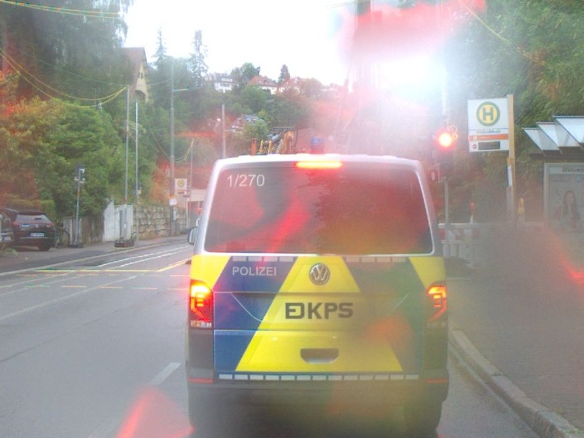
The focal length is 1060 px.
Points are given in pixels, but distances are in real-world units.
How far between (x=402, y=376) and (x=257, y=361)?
962 mm

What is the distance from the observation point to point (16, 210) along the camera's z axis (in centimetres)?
3670

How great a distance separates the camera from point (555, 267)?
19095 millimetres

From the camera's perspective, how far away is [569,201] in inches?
749

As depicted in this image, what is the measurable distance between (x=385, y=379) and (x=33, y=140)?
81.3 feet

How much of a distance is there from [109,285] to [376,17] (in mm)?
39034

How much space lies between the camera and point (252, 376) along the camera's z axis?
6968mm

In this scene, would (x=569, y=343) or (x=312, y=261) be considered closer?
(x=312, y=261)

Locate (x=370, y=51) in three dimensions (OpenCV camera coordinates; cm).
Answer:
(433, -881, 5823)

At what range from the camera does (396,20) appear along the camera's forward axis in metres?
55.7

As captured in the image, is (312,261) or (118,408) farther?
(118,408)

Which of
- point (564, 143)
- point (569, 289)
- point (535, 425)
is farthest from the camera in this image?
point (569, 289)

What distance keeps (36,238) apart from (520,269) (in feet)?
71.1

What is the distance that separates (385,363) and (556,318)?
25.8 ft

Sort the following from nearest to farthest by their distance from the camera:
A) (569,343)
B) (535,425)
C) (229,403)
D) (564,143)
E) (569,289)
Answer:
(229,403) → (535,425) → (569,343) → (564,143) → (569,289)

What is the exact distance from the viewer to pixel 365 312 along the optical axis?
699 cm

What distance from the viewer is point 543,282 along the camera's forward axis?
21.0 m

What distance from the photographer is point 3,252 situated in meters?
32.2

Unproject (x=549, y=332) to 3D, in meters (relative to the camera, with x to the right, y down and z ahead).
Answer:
(3.14, 1.32, 12.87)

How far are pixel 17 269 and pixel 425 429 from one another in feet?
70.6

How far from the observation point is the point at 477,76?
31.9 meters

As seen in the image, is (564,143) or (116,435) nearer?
(116,435)

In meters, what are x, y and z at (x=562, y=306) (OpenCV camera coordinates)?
(4.07, 1.26, 15.87)
